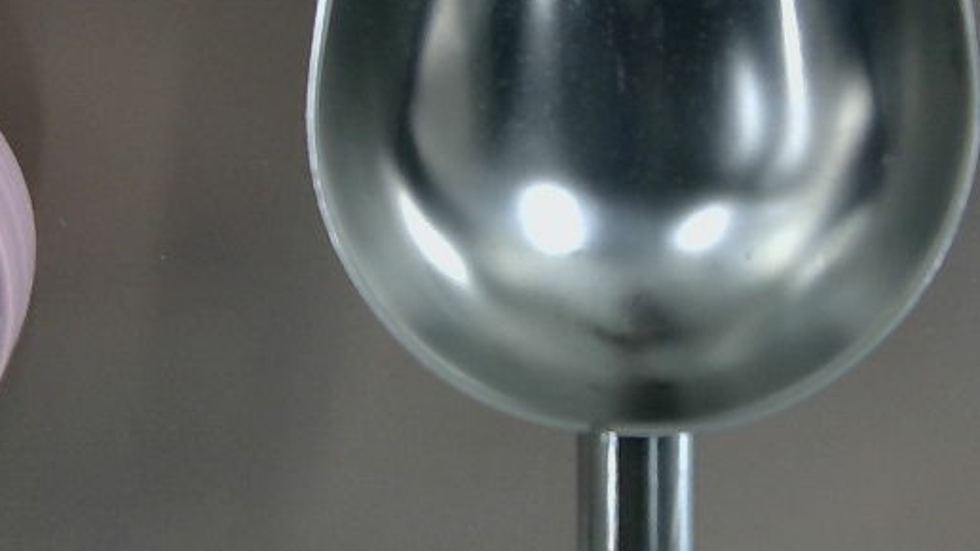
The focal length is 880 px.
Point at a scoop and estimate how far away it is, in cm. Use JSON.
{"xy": [642, 92], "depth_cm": 13.5}
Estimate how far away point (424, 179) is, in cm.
13.4
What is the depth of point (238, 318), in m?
0.424
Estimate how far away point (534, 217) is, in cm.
13.3
